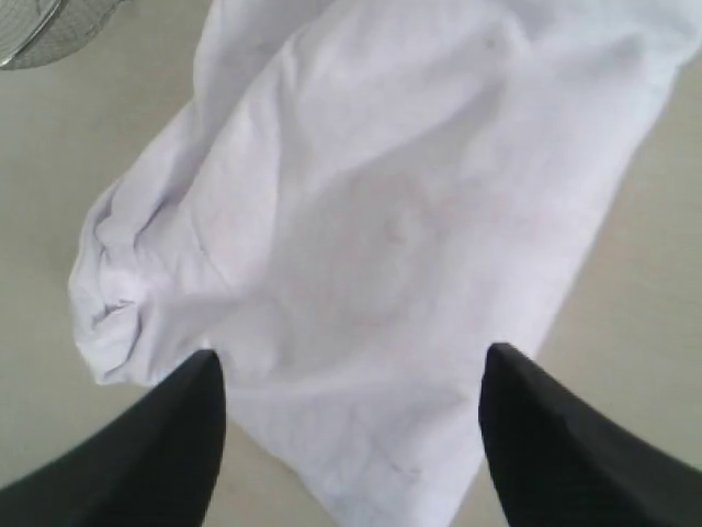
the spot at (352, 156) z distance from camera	28 cm
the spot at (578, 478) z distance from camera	7 cm
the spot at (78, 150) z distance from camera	39 cm
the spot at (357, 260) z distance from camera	27 cm
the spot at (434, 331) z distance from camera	25 cm
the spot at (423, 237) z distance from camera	26 cm
